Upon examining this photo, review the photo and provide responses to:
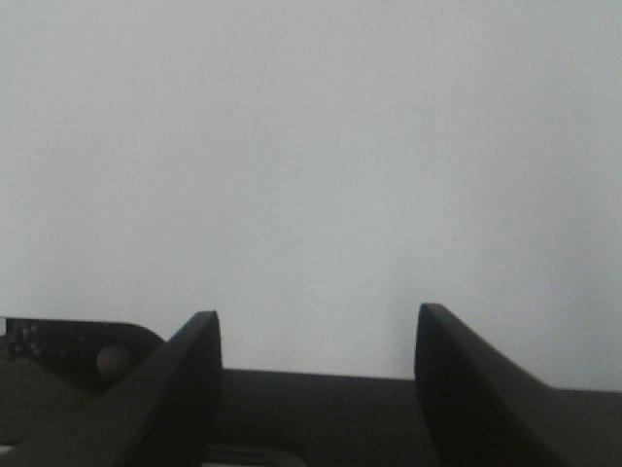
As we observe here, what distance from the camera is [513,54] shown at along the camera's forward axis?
34.2 centimetres

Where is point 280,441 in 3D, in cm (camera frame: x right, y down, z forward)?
(-1.8, 13.3, 28.9)

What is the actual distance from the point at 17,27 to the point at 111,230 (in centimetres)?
19.3

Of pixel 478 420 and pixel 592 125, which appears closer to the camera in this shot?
pixel 478 420

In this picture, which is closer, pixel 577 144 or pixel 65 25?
pixel 577 144

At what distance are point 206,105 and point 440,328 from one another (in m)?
0.29

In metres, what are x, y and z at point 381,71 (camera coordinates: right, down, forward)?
(0.050, -0.103, 0.349)

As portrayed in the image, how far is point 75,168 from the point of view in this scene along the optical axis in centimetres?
35.1

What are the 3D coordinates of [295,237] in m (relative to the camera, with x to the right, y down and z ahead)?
(-0.010, 0.014, 0.322)

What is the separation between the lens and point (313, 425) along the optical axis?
0.29 meters

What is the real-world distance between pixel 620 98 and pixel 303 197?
8.70 inches

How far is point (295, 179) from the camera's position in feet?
1.09

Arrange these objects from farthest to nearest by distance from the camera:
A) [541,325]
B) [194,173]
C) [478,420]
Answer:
1. [194,173]
2. [541,325]
3. [478,420]

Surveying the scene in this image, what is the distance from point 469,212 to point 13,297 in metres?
0.31

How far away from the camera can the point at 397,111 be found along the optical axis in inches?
13.36

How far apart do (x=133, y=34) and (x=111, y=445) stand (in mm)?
369

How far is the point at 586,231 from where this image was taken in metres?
0.31

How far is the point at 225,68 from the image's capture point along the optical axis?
14.22 inches

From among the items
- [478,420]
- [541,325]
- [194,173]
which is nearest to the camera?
[478,420]

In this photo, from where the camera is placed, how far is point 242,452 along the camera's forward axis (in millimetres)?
290

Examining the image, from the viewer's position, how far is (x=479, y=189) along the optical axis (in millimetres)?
320

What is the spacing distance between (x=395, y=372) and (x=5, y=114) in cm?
33.6

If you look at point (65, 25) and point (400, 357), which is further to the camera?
point (65, 25)
